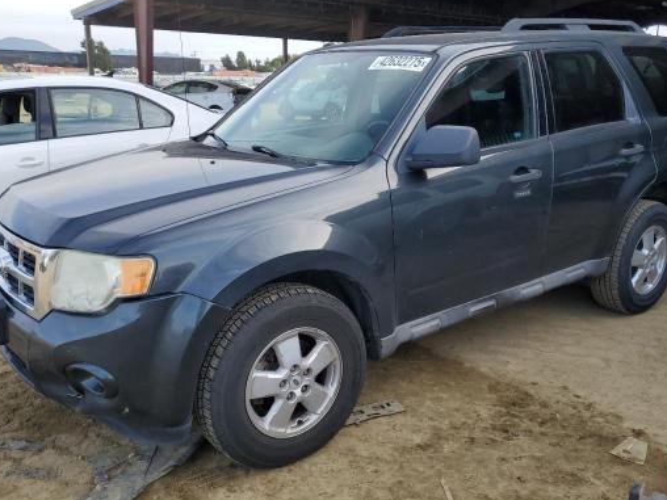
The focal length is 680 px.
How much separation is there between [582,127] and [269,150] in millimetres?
1827

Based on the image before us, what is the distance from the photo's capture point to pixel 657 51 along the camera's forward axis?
4.51 m

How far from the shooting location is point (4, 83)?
5.53 metres

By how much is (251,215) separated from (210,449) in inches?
43.8

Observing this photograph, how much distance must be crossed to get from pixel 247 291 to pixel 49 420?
1.39 m

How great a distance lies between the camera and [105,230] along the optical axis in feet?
8.28

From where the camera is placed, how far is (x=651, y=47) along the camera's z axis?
4.48 meters

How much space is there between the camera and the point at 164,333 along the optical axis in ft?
7.99

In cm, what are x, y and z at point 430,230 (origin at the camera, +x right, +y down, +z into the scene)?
(45, -9, 314)

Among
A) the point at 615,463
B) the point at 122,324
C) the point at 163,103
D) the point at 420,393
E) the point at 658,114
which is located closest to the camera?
the point at 122,324

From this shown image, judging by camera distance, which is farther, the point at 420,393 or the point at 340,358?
the point at 420,393

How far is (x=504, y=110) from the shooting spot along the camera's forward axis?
3.56m

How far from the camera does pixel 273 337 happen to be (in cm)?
266

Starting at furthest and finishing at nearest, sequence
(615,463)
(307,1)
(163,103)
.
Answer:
1. (307,1)
2. (163,103)
3. (615,463)

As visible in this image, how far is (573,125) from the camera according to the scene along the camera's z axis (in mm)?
3831

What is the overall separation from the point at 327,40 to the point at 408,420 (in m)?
28.7

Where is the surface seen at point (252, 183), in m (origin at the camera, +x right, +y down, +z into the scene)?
(-0.34, -0.28, 2.85)

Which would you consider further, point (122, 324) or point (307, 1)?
point (307, 1)

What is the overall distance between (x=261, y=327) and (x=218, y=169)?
86 centimetres

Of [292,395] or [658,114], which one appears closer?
[292,395]

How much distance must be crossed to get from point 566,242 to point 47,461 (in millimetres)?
2880

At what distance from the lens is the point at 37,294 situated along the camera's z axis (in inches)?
102

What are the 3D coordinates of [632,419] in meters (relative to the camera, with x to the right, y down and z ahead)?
(1.44, 0.82, 3.22)
